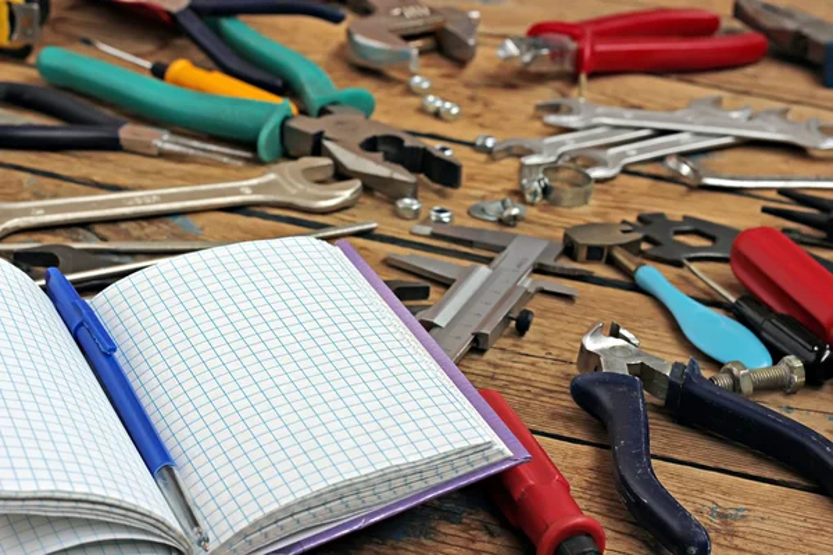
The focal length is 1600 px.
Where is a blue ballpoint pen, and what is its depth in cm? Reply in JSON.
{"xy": [124, 398], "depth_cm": 51.2}
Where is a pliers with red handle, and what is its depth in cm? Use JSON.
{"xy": [635, 43], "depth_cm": 82.3}
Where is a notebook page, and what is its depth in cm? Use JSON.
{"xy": [279, 375], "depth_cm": 51.8}
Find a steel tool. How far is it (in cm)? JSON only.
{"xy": [692, 124], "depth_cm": 75.7}
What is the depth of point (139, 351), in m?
0.530
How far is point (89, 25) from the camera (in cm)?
84.5
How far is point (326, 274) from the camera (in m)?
0.565
